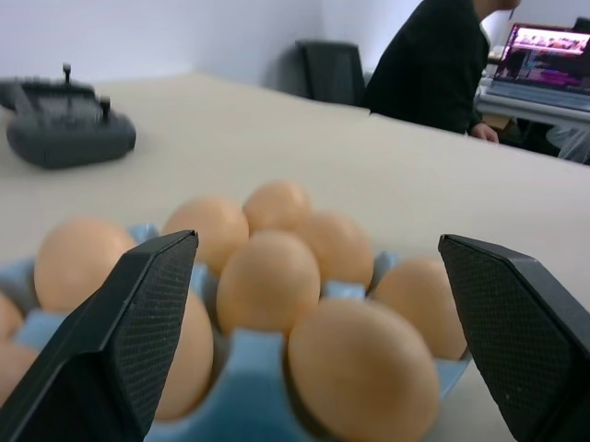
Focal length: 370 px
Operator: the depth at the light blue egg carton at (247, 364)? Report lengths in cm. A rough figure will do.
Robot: 11 centimeters
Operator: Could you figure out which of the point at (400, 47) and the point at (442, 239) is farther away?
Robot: The point at (400, 47)
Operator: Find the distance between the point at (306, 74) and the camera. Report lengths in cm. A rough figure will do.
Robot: 97 centimeters
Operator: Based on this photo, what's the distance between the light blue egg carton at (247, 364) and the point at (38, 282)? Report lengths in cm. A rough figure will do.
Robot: 9 centimeters
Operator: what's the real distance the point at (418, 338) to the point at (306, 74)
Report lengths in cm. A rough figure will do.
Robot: 95 centimeters
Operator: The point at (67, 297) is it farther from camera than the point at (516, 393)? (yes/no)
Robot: Yes
